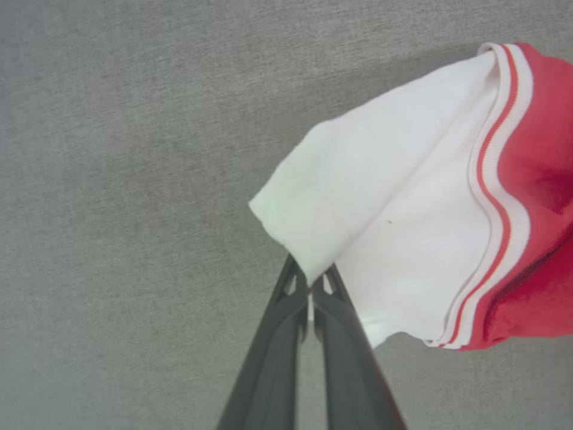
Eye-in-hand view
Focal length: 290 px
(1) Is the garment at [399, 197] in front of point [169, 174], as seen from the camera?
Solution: Yep.
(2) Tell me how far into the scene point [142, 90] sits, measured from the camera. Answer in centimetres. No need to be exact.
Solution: 18 centimetres.
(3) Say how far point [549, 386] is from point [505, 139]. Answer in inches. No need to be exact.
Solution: 7 inches.
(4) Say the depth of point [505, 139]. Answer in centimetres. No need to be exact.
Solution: 14 centimetres.
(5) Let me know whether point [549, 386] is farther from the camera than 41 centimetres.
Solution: Nope.
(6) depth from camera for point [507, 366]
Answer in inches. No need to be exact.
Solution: 7 inches.
